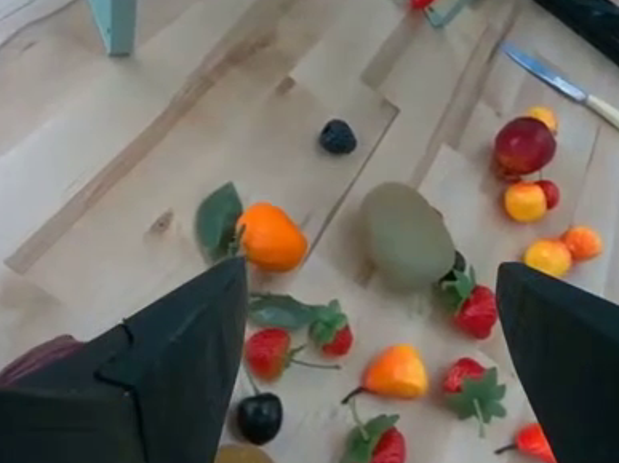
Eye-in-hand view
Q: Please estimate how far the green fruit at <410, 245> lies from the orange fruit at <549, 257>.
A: 13.0 cm
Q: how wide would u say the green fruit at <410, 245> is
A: 5.2 cm, roughly.
